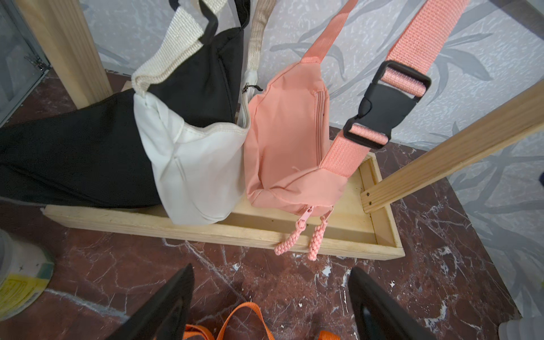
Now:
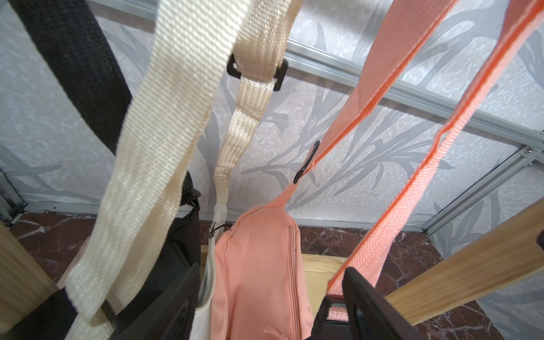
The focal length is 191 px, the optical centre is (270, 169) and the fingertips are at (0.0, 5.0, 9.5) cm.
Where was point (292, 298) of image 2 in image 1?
[316, 151]
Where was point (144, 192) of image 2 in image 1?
out of view
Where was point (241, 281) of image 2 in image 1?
[268, 142]
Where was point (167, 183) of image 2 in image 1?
out of view
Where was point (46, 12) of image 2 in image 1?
out of view
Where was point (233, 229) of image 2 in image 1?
[264, 92]
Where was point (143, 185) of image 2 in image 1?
out of view
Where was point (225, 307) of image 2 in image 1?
[257, 153]
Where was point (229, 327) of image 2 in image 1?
[260, 168]
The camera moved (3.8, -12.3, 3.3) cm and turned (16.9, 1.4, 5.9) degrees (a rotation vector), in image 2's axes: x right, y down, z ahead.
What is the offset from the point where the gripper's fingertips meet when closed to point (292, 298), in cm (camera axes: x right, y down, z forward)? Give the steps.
In image 1: (316, 151)
Lens distortion: small, but non-square pixels can throw off triangulation
Depth ≈ 28.9 cm
Right of the camera ≈ 3.4 cm
Down from the camera ≈ 18.4 cm
Offset = (right, down, depth) − fingertips = (3.4, 18.4, 28.9) − (0.0, 5.0, 9.5) = (3.4, 13.4, 19.4) cm
Is that point where the fingertips would close? no
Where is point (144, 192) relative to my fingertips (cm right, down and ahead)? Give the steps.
In image 1: out of view, so can't triangulate
Depth ≈ 7.7 cm
Right of the camera = (x − centre x) × depth ÷ focal length = (144 − 270) × 7.7 ÷ 191 = -5.1 cm
Down from the camera = (y − centre y) × depth ÷ focal length = (192 − 169) × 7.7 ÷ 191 = 0.9 cm
Offset = (right, down, depth) − fingertips = (-5.1, 0.9, 7.7) − (0.0, 5.0, 9.5) = (-5.1, -4.1, -1.8) cm
Is that point where the fingertips would close? no
